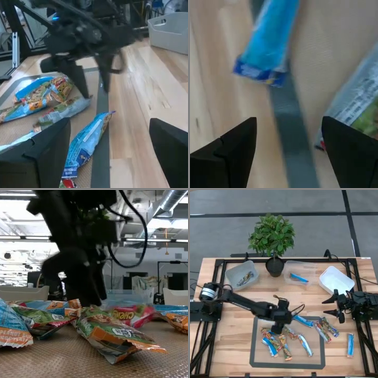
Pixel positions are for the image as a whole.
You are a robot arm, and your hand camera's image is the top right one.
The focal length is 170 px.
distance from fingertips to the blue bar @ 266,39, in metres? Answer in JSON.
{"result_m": 0.065}
